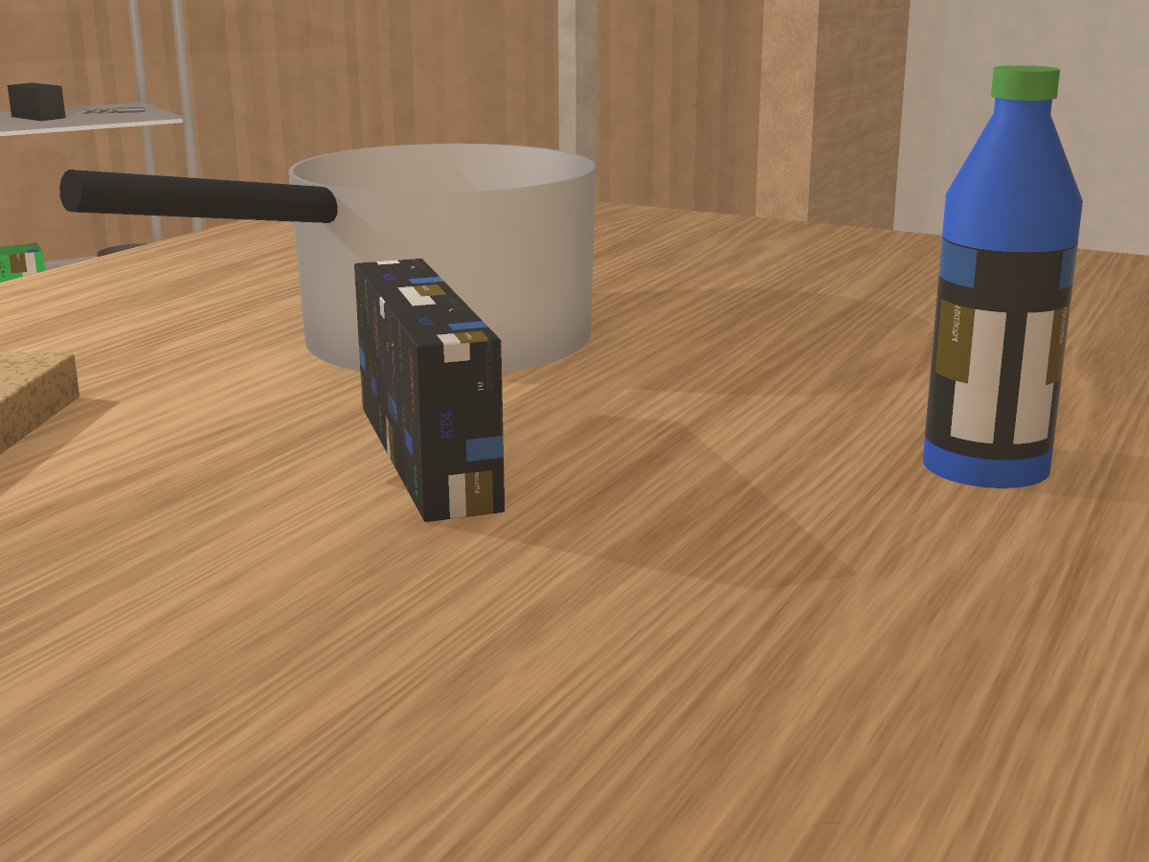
Could you estimate how far the box at column 432, row 388 is from the camera?
[A] 0.64m
[B] 0.34m
[A] 0.64m
How wide should I open the fingers to get around the bottle?
[A] 0.06m
[B] 0.03m
[A] 0.06m
how far is it the pot at column 459, row 235 to the bottle at column 1004, row 293
[A] 0.18m
[B] 0.10m
[C] 0.60m
[D] 0.33m
[D] 0.33m
How long is the bottle in reality?
[A] 0.30m
[B] 0.20m
[C] 0.09m
[D] 0.14m
[B] 0.20m
Compute the depth of the bottle in camera coordinates.
[A] 0.67m
[B] 0.94m
[A] 0.67m
